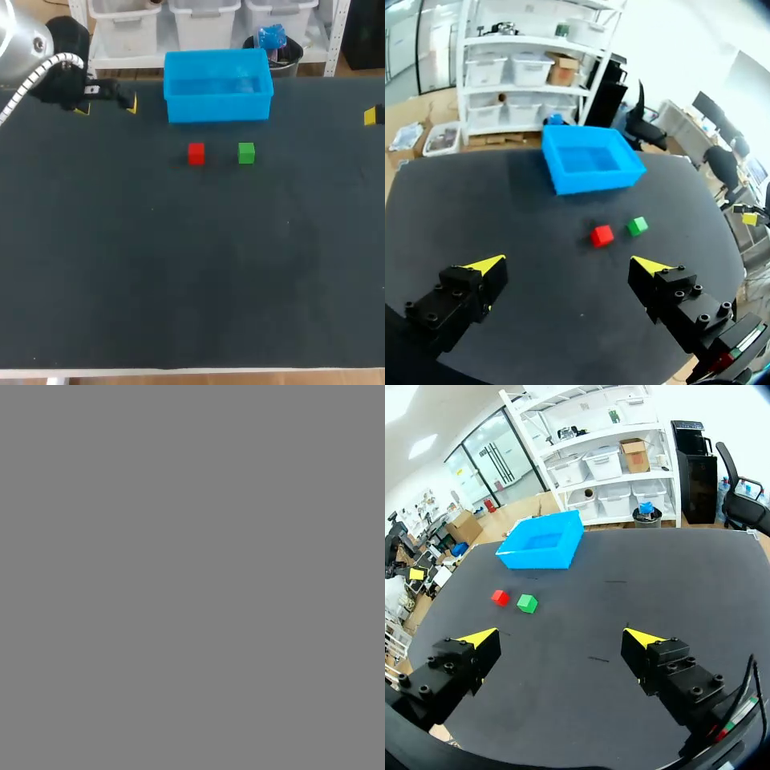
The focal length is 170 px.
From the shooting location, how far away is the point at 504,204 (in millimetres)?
311

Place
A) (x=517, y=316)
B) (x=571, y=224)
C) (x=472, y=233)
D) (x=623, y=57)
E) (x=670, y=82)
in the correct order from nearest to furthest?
(x=517, y=316), (x=472, y=233), (x=571, y=224), (x=623, y=57), (x=670, y=82)

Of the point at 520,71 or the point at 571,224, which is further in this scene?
the point at 520,71

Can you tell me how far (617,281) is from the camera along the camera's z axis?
285 millimetres

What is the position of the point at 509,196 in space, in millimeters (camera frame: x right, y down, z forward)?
(-139, 7, 325)

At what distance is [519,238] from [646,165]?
474 millimetres

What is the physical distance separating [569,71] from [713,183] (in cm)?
165.4

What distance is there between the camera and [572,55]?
4.287 ft

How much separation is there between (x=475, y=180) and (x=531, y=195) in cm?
12.9

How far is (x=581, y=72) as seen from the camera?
1.442 m

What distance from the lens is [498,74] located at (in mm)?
906

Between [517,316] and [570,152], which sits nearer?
[517,316]

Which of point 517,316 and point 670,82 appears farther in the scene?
point 670,82

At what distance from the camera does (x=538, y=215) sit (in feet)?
1.053

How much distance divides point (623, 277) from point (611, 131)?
38.7cm

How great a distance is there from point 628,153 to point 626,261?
281 mm

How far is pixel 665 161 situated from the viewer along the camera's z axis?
2.061 ft

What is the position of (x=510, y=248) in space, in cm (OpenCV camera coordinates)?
(-11.5, 9.6, 26.4)

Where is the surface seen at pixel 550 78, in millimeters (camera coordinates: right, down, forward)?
(-206, -940, 1148)

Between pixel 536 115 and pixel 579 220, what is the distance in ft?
4.322

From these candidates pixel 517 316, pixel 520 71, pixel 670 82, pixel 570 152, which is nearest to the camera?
pixel 517 316

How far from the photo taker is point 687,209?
19.29 inches

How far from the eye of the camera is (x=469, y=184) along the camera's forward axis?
306mm
